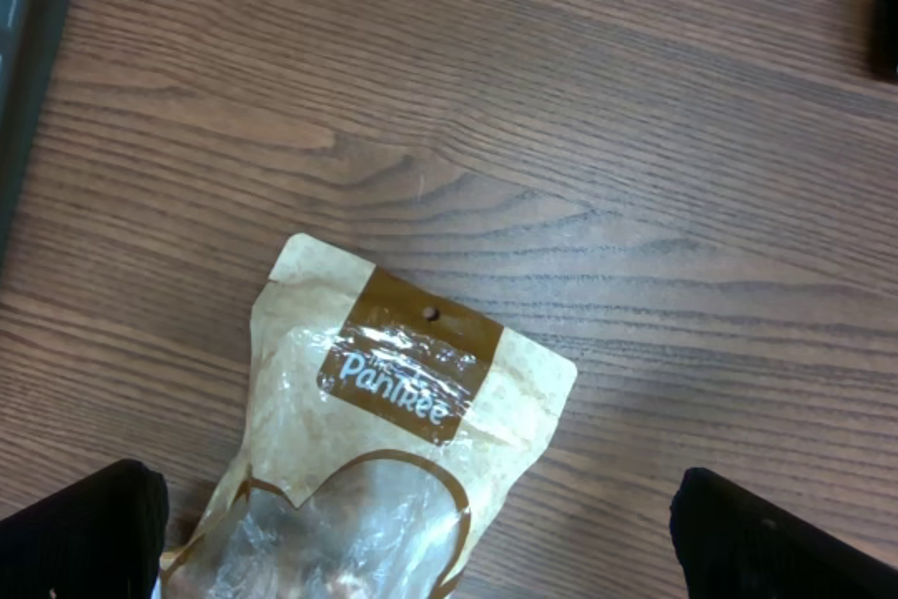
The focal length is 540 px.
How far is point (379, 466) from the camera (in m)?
0.249
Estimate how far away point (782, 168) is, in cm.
26.6
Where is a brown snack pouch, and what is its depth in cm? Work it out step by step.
Location: (408, 396)
Edges: (248, 421), (491, 518)
Size in the image = sqrt((491 - 248)**2 + (518 - 421)**2) = 262 px
Physical size ~ 12.6 cm
Depth = focal length * physical size / size in the image = 540 * 12.6 / 262 = 26.0 cm
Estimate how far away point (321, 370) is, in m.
0.242
